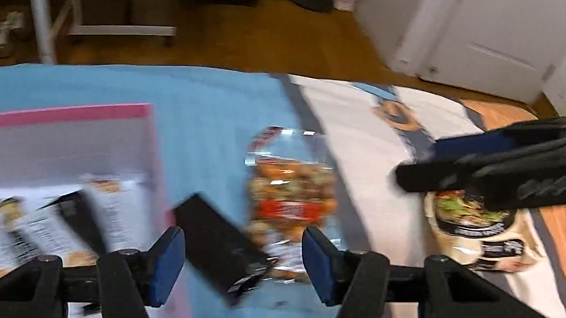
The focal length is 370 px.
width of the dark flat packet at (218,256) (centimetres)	5
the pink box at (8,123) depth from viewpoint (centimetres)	28
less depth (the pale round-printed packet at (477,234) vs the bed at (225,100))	pale round-printed packet
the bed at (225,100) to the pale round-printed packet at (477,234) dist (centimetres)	36
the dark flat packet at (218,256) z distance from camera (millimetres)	324
